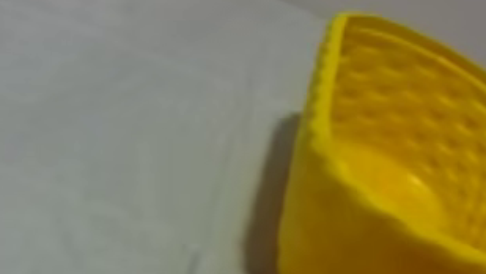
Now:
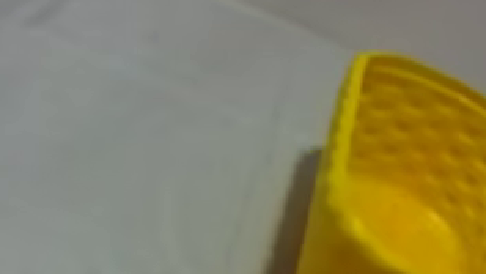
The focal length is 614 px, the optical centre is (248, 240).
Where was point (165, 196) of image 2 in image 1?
[141, 158]
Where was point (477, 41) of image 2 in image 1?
[453, 13]
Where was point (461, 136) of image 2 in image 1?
[441, 97]
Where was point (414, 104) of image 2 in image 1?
[393, 65]
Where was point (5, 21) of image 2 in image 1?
out of view
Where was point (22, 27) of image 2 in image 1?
out of view
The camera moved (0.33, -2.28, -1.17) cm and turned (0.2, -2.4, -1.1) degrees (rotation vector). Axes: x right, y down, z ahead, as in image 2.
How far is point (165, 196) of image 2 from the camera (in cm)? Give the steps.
Same point in image 1: (141, 158)
Lens distortion: small
Corrected for the turn = (141, 158) rotated by (-0.2, 2.4, 1.1) degrees = (169, 159)
Parallax in y = 159 - 196 = -37 px
Pixels from centre = 159 - 240 = -81 px
Depth = (focal length * move down - pixels from centre * move ahead) / parallax = (614 * (-2.28) - (-81) * (-1.17)) / (-37) = (-1399.92 - 94.77) / (-37) = -1494.69 / (-37) = 40.4 cm
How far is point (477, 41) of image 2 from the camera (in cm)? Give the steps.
Same point in image 1: (453, 13)
Lens distortion: too large to triangulate
Depth ~ 59.1 cm
